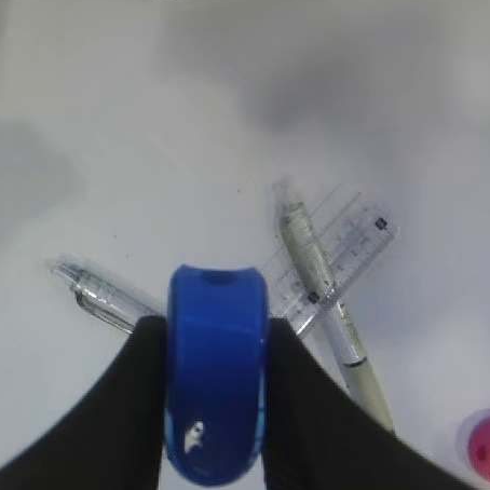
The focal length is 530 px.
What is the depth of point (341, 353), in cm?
26.7
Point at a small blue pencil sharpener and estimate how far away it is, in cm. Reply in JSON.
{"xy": [218, 308], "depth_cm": 9.7}
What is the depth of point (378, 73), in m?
0.271
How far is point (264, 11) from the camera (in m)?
0.261
